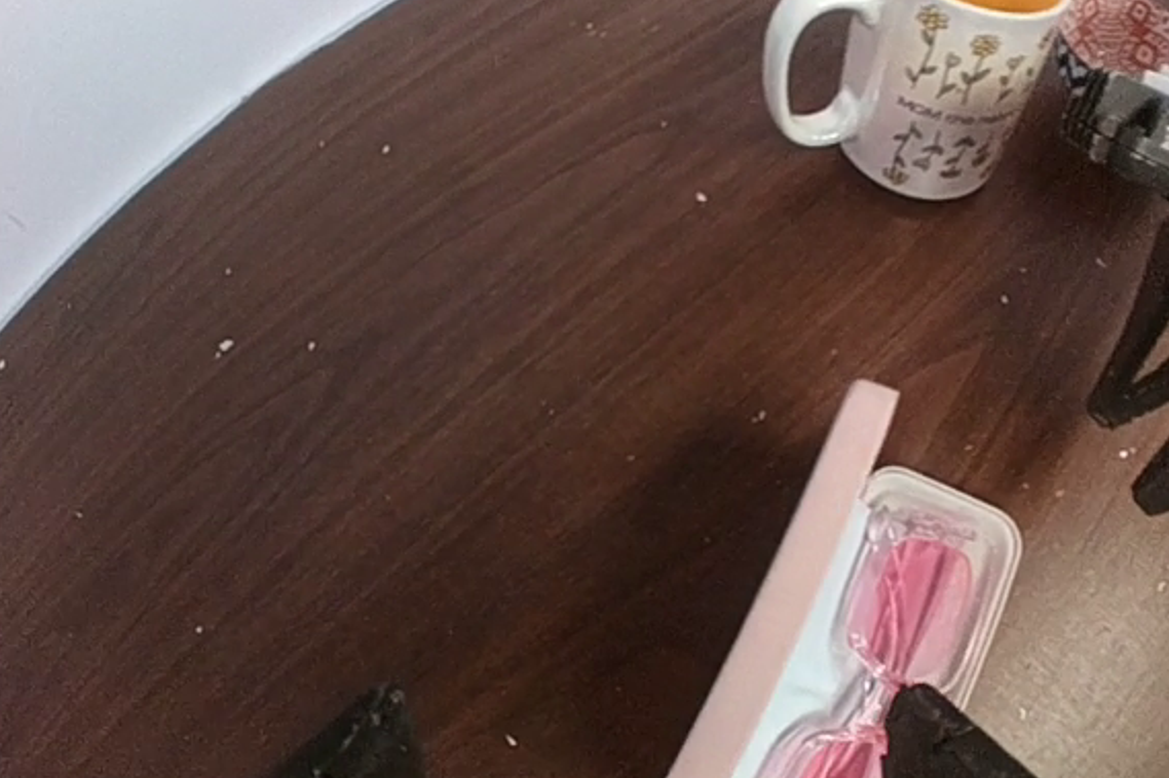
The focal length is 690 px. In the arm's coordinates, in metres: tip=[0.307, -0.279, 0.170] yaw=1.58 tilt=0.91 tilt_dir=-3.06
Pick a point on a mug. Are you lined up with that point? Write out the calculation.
Mug: at (925, 56)
Spot straight below the gripper: (687, 713)
Gap right in the image: about 0.100 m
Gap up in the image: about 0.222 m
Image right, in the arm's axes = (cos(yaw), sin(yaw)) = (cos(1.58), sin(1.58)) = (-0.009, 1.000)
Image up, in the arm's axes = (-sin(yaw), cos(yaw)) = (-1.000, -0.009)
Move = gap right * image right + gap up * image up = 0.100 * (-0.009, 1.000) + 0.222 * (-1.000, -0.009) = (-0.223, 0.098) m
Goal = tip + move = (0.307, -0.279) + (-0.223, 0.098) = (0.084, -0.181) m
Length of the move = sqrt((-0.223)^2 + 0.098^2) = 0.244 m
Lined up (within 0.02 m)? 0.244 >= 0.02, so no
